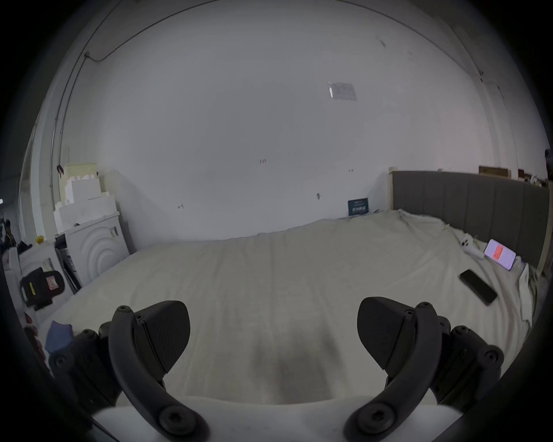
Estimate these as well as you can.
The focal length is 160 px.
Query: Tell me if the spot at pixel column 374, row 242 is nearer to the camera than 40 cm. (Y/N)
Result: N
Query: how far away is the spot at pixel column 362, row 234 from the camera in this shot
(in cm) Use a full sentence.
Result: The camera sees the spot at pixel column 362, row 234 at a depth of 72.8 cm.
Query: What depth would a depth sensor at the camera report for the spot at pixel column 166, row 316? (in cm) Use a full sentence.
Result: From the viewpoint of this photo, the spot at pixel column 166, row 316 is 6.1 cm away.
